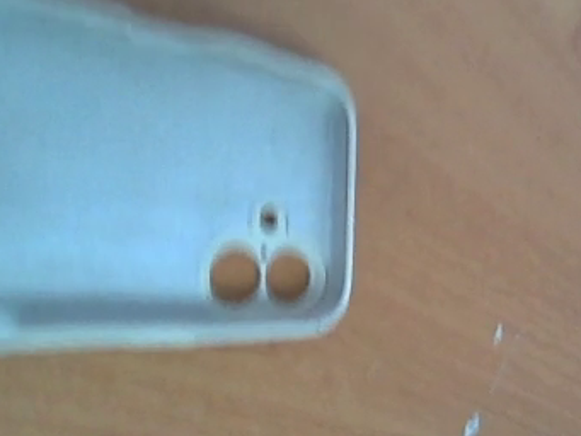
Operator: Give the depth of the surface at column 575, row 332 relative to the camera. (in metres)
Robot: Roughly 0.284 m.
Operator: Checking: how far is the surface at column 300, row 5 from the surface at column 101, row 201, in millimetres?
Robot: Just about 84 mm.
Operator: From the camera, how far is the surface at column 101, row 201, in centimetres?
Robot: That's 16.7 cm.
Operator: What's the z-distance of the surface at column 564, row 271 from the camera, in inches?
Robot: It's about 11.0 in away.
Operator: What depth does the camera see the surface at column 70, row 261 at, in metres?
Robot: 0.164 m or so.
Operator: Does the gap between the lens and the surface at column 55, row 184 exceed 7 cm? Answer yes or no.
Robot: Yes.
